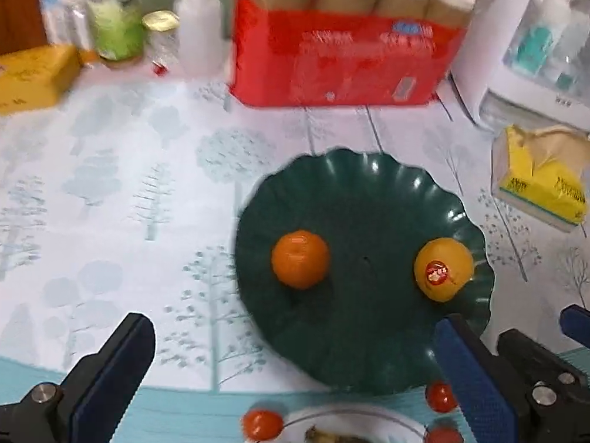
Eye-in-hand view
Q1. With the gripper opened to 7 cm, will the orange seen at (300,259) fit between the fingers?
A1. Yes.

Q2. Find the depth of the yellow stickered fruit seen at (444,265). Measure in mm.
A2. 276 mm.

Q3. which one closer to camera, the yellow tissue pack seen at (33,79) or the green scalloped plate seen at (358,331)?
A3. The green scalloped plate.

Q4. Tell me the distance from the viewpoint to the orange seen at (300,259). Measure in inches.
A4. 10.8 in.

